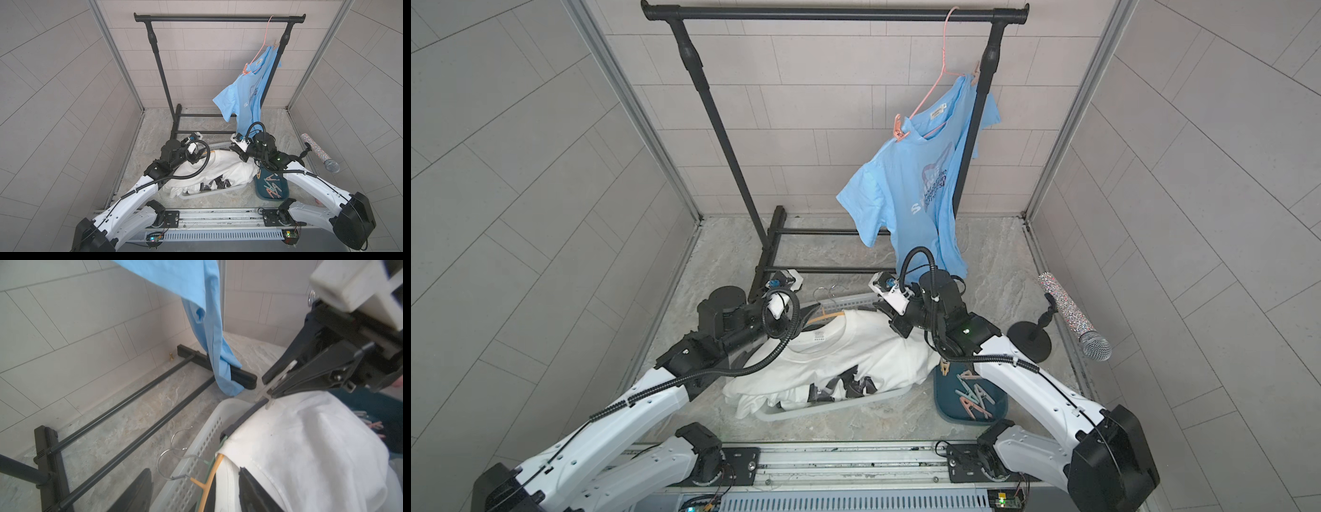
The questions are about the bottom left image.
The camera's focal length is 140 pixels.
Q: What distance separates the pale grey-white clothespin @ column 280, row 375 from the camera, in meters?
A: 0.182 meters
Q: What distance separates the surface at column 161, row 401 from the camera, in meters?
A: 0.467 meters
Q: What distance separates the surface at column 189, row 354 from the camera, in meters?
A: 0.605 meters
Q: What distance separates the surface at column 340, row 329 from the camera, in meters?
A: 0.146 meters
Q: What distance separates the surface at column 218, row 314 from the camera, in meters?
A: 0.232 meters
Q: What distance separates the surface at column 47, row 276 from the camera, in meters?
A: 0.329 meters
